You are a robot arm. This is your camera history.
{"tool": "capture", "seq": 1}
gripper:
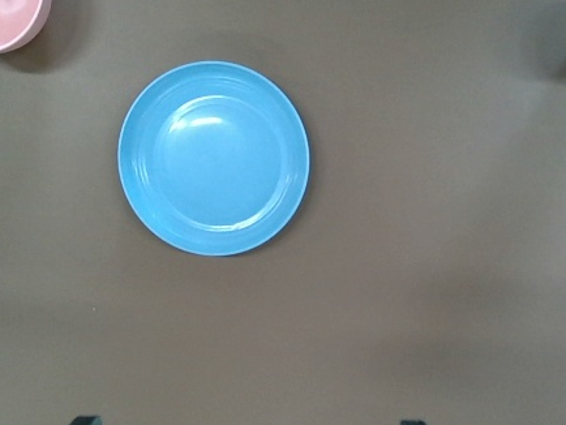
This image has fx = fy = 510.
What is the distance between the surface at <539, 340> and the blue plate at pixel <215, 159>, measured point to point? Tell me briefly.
Around 41.6 centimetres, point to point.
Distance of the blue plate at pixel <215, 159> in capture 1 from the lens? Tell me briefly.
Approximately 54.8 centimetres.
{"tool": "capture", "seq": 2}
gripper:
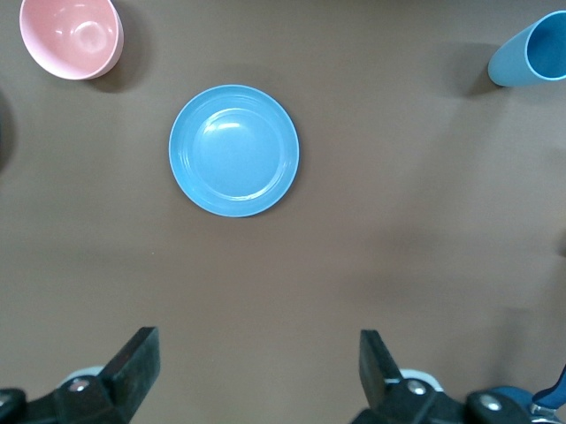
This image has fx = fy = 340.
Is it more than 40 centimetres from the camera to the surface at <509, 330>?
Yes.
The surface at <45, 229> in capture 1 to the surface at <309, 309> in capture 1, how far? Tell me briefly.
Close to 31.0 centimetres.
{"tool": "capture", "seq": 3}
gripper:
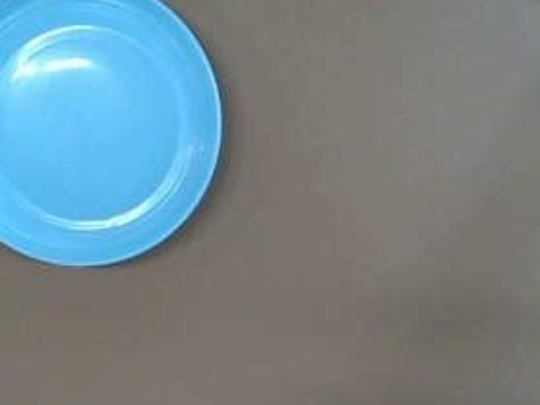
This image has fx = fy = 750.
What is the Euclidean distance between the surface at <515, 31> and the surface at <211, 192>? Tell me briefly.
Estimated: 24.1 centimetres.
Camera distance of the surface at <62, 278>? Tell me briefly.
Close to 54.6 centimetres.
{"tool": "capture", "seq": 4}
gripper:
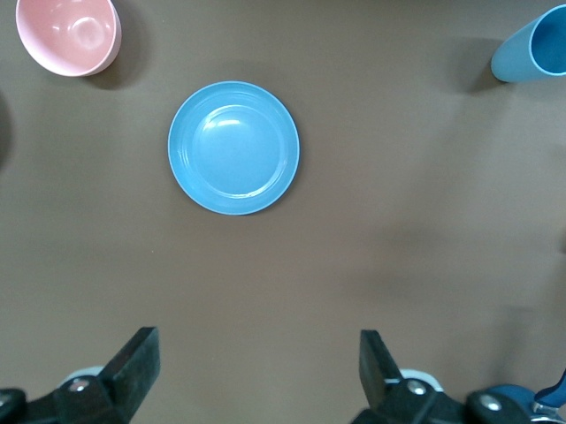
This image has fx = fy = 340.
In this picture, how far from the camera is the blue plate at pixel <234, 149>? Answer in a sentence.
Its depth is about 53.4 centimetres.
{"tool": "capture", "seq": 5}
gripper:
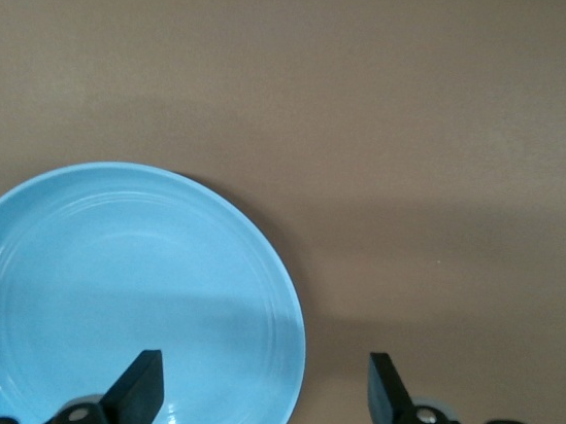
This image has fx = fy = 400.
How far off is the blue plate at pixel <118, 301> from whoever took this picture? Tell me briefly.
Estimated at 23.4 centimetres.
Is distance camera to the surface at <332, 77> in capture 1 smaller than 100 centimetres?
Yes.
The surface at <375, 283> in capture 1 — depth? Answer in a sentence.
Its depth is about 56.0 centimetres.
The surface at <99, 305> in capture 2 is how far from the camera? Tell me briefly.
About 59.6 centimetres.
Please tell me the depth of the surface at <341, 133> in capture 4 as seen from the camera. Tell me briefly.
Estimated at 53.0 centimetres.
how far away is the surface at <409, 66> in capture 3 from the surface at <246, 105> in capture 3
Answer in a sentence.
I get 11.8 centimetres.
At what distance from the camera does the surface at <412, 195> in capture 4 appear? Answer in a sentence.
The surface at <412, 195> in capture 4 sits about 54.4 centimetres away.
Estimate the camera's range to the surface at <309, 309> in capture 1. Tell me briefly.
Close to 56.5 centimetres.
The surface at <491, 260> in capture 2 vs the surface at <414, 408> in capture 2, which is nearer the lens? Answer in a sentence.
The surface at <414, 408> in capture 2 is closer to the camera.
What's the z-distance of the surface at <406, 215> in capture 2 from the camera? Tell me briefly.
Depth: 55.5 centimetres.
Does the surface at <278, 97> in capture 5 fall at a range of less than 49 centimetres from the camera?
Yes.
